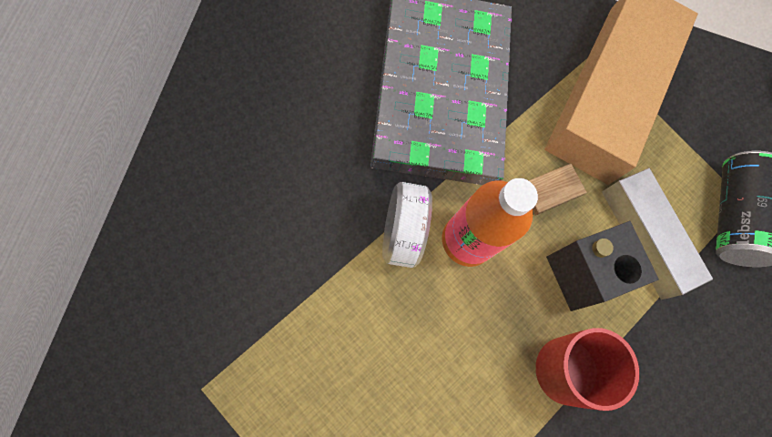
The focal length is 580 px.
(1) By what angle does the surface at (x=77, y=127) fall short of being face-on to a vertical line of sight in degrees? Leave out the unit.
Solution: 90
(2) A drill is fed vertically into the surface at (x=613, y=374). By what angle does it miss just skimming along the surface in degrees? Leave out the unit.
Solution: 2
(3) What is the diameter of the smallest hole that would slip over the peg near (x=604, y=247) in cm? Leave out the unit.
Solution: 2
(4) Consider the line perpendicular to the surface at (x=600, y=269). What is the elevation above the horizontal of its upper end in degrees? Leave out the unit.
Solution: 90
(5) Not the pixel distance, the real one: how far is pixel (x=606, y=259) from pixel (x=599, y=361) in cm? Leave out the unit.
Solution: 12
